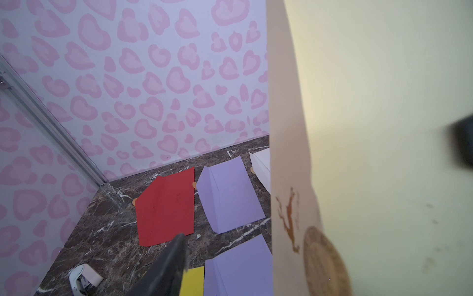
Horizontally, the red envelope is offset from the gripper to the left.
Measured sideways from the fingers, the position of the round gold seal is 0.039 m to the right.
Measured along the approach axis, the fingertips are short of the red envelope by 0.285 m.
